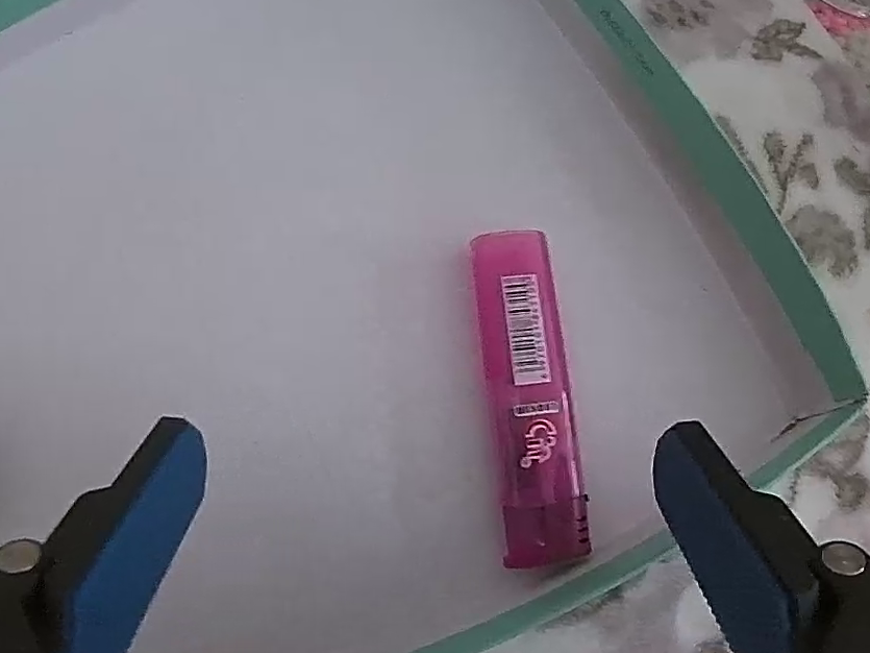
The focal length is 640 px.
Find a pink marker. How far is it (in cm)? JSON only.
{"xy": [525, 370], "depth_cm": 14.4}
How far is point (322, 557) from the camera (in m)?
0.139
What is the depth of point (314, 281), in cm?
16.5
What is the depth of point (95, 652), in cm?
6.1
